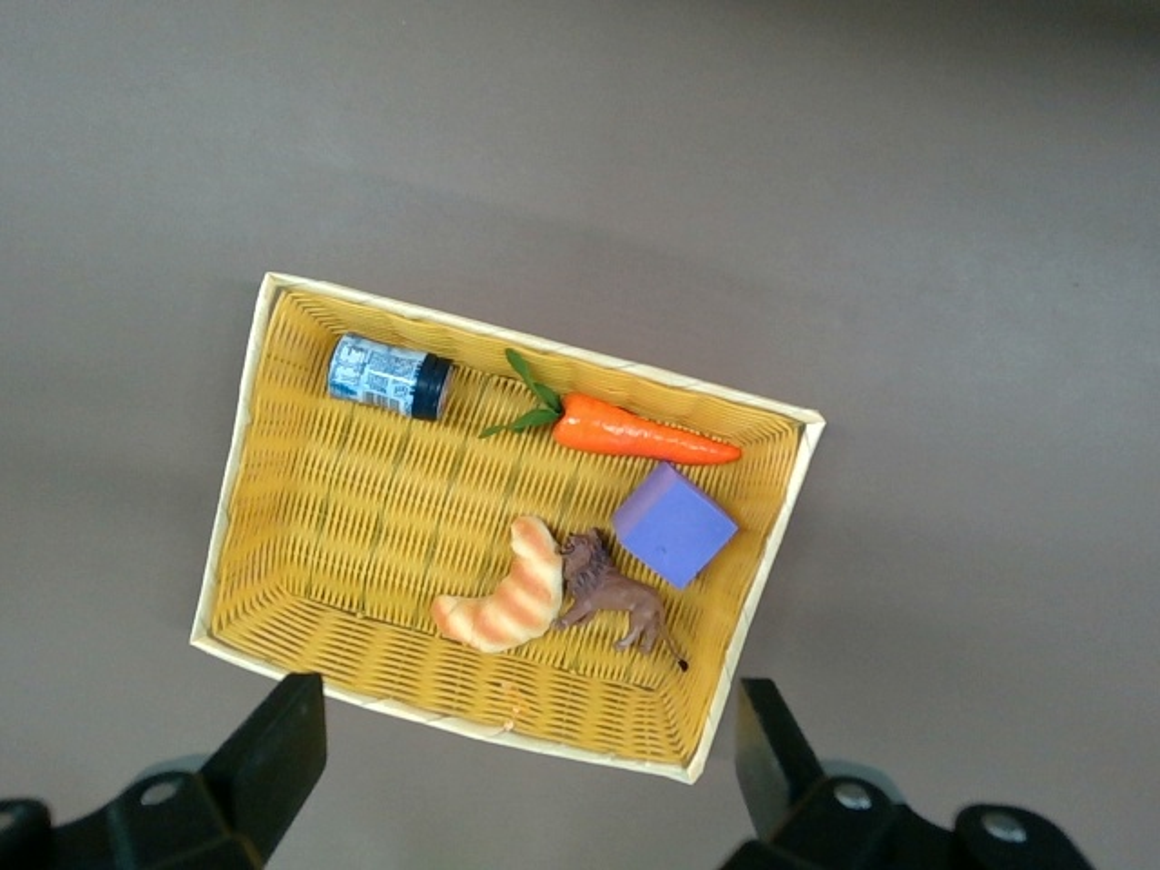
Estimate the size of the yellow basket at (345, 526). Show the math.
Real size ≈ 37.7 cm
Opposite edges: (229, 466), (757, 602)
Apparent size = √((757 − 229)² + (602 − 466)²) = 545 px
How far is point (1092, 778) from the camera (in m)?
0.583
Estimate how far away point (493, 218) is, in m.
0.514
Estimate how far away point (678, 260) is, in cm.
51.9
